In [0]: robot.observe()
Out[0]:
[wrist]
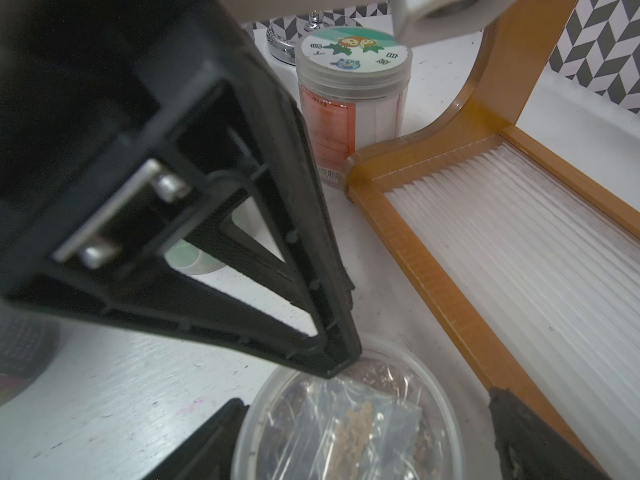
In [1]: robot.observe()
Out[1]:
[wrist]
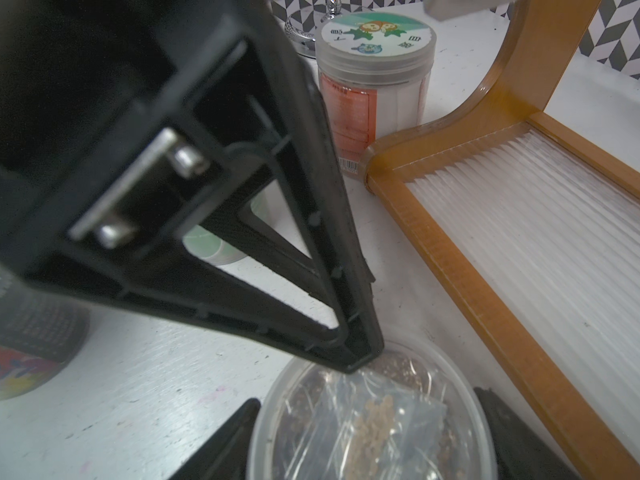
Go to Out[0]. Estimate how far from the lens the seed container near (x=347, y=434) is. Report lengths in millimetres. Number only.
84
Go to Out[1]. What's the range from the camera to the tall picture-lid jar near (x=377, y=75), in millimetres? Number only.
172
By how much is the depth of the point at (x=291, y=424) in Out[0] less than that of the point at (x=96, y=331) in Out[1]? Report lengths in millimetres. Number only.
81
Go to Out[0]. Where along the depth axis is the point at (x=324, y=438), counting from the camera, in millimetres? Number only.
85
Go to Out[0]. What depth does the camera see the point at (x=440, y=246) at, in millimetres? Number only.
197
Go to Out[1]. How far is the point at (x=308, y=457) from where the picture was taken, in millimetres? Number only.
85
